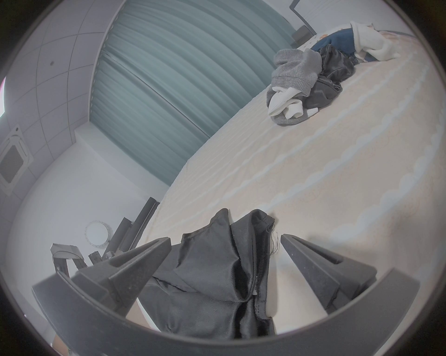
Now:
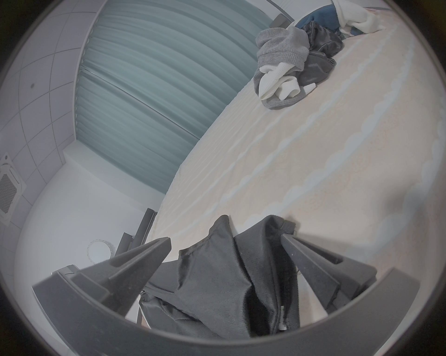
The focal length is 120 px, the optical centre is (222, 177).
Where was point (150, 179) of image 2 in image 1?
[157, 169]
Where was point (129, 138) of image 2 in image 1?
[141, 127]
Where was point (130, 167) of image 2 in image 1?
[138, 155]
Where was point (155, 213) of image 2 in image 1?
[157, 202]
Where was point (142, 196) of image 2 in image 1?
[146, 185]
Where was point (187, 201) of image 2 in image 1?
[192, 195]
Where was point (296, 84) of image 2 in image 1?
[300, 107]
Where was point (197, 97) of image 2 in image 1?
[212, 97]
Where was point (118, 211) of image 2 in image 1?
[121, 195]
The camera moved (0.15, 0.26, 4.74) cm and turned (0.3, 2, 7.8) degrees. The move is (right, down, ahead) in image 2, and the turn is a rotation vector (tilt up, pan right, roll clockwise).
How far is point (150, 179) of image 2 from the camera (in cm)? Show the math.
Match in image 1: (157, 169)
Lens distortion: too large to triangulate
Depth ≈ 221.5 cm
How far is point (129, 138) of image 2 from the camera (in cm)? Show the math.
Match in image 1: (141, 127)
Lens distortion: too large to triangulate
Depth ≈ 160.1 cm
